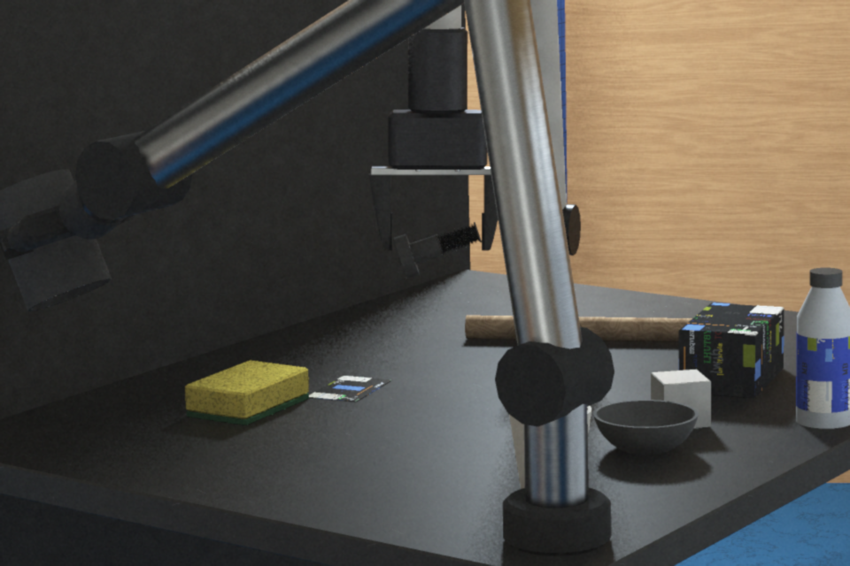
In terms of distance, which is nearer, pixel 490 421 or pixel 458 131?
pixel 458 131

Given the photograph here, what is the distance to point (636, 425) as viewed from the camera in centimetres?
230.9

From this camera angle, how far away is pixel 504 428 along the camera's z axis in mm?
2356

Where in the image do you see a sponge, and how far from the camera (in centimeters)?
(247, 393), 238.4 centimeters

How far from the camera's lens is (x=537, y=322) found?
1971mm

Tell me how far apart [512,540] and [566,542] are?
1.83 inches

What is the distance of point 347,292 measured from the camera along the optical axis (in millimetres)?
2861

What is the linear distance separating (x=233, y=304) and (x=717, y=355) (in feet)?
1.813

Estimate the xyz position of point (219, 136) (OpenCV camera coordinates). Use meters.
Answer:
(-0.167, -0.119, 2.050)

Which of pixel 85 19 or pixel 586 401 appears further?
pixel 85 19

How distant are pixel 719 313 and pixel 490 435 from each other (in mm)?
313

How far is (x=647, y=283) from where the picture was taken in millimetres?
5069

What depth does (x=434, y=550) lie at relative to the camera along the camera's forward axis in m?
2.013

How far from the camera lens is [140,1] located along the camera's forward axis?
2527 mm

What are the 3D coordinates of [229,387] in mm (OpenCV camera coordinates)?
(-186, 100, 2401)

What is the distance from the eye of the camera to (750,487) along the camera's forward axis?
2157 mm

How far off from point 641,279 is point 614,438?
283.8 centimetres

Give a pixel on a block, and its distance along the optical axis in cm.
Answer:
(684, 392), 233.0 cm

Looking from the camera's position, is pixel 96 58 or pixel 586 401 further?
pixel 96 58
